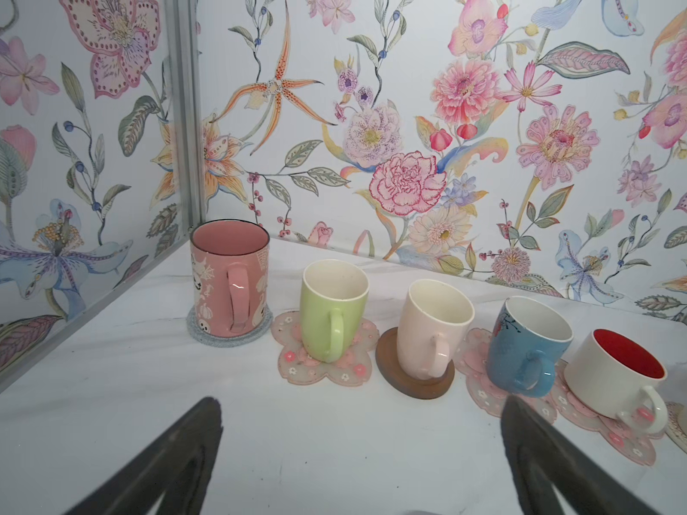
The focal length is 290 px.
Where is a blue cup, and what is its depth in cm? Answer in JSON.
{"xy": [533, 333], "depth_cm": 34.4}
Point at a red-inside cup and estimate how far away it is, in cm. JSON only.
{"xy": [636, 358], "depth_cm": 40.5}
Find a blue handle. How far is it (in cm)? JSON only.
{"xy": [541, 389], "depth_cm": 35.5}
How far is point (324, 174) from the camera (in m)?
0.615
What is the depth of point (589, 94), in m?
0.537
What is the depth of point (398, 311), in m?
0.499
